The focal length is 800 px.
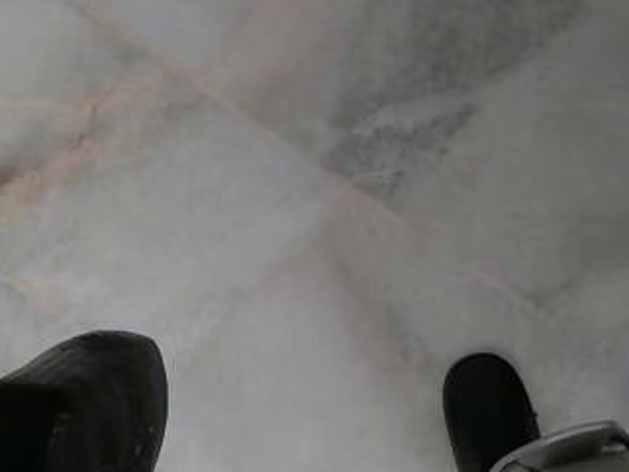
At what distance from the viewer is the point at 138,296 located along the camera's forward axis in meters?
0.699

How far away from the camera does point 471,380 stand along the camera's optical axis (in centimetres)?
63.5

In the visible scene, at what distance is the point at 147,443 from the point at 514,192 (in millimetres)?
612

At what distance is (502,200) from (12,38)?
1.513 ft

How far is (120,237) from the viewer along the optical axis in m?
0.708

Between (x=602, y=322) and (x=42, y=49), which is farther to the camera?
(x=42, y=49)

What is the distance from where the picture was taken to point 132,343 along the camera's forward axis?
0.096 metres

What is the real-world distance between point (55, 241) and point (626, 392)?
507 millimetres

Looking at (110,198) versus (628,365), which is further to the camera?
(110,198)

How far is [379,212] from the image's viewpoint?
68.3 centimetres

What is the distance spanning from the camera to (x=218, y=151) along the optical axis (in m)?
0.708

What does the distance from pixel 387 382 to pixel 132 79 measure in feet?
1.145

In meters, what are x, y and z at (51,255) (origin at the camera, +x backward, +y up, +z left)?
(-0.715, -0.019, 0.230)

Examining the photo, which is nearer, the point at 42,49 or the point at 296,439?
the point at 296,439

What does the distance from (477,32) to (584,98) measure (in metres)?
0.109

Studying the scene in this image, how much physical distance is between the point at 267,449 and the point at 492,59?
385mm

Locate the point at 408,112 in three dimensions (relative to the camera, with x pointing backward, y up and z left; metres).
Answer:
(-0.693, 0.104, -0.082)

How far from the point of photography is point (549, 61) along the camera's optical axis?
2.252ft

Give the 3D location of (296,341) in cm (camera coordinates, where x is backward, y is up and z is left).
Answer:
(-67.5, -9.1, 1.4)

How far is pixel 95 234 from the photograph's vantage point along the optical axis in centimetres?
71.2

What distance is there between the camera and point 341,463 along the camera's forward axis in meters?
0.654
